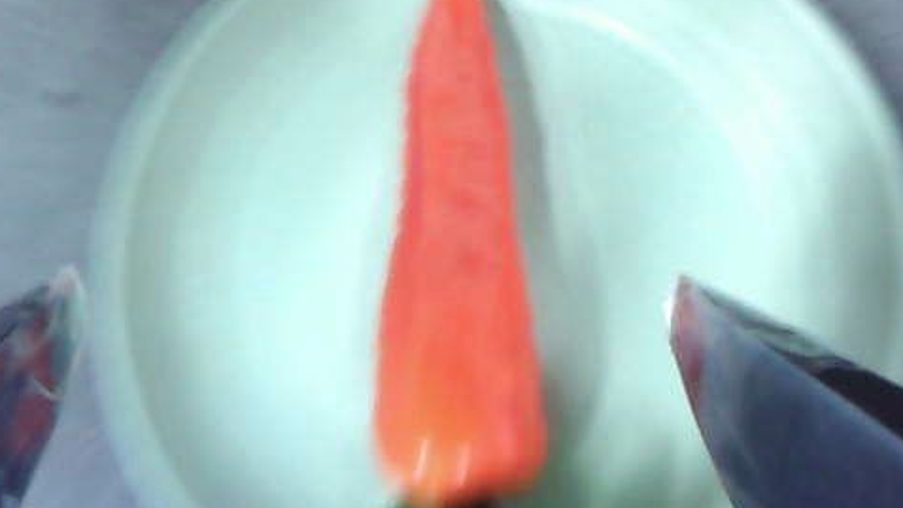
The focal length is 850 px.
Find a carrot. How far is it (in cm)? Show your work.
Location: (461, 252)
Edges: (413, 47), (468, 503)
Size in pixels = √((468 − 413)² + (503 − 47)²) = 459 px
True size ≈ 11.2 cm
Distance from the camera = focal length × true size ÷ size in pixels = 850 × 11.2 ÷ 459 = 20.7 cm
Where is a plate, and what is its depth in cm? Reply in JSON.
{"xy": [252, 233], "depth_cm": 24.8}
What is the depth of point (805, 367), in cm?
10.3
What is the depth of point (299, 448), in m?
0.23
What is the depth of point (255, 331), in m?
0.24
